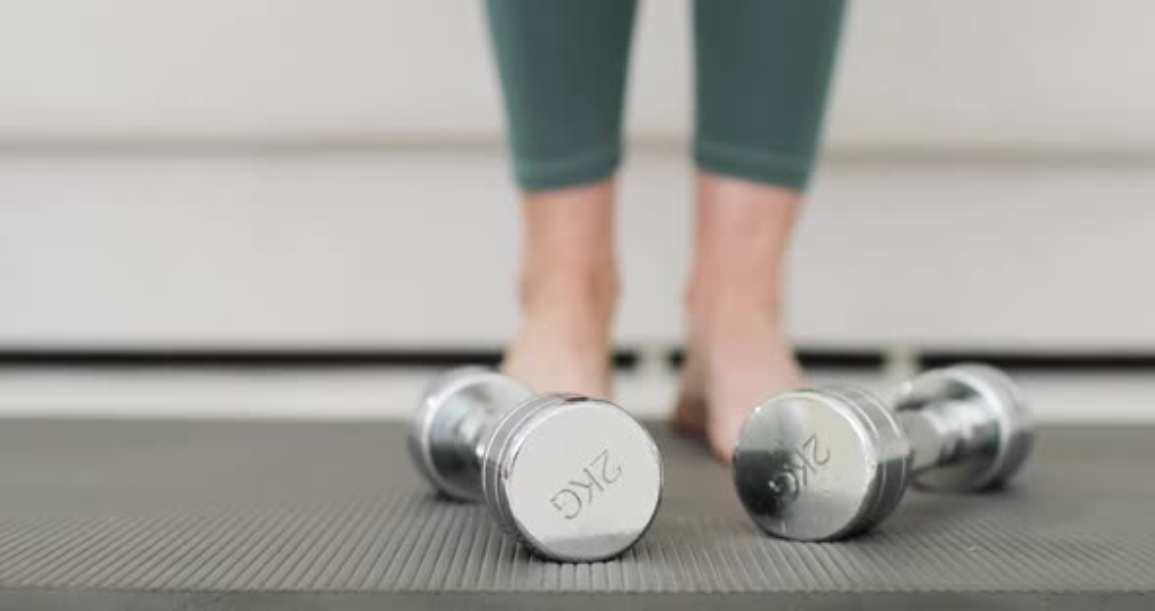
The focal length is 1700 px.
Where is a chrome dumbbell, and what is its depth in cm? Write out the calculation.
Pixel: (877, 451)
Edge pixels: (737, 482), (1026, 412)
Size in the image = sqrt((1026 - 737)^2 + (482 - 412)^2) = 297 px
True size ≈ 13.5 cm
Distance from the camera = focal length * true size / size in the image = 1700 * 13.5 / 297 = 77.3 cm
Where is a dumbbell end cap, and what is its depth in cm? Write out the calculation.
Pixel: (821, 465)
Edge pixels: (735, 478), (907, 449)
Size in the image = sqrt((907 - 735)^2 + (478 - 449)^2) = 174 px
True size ≈ 7.8 cm
Distance from the camera = focal length * true size / size in the image = 1700 * 7.8 / 174 = 76.2 cm
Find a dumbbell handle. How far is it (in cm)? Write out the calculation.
Pixel: (946, 431)
Edge pixels: (909, 439), (997, 423)
Size in the image = sqrt((997 - 909)^2 + (439 - 423)^2) = 89 px
True size ≈ 4.6 cm
Distance from the camera = focal length * true size / size in the image = 1700 * 4.6 / 89 = 87.9 cm
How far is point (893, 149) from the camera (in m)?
1.288
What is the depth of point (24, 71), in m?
1.270
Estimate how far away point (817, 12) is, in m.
0.965
